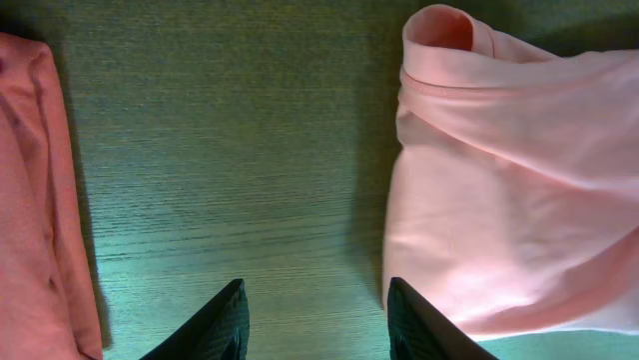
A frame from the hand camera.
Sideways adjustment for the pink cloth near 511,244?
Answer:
Right: 12.8cm.
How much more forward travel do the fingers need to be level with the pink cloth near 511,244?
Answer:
10.3cm.
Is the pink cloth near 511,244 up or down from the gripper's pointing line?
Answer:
Down.
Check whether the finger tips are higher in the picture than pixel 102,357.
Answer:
Yes.
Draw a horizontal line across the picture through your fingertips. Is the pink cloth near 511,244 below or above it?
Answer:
Above.
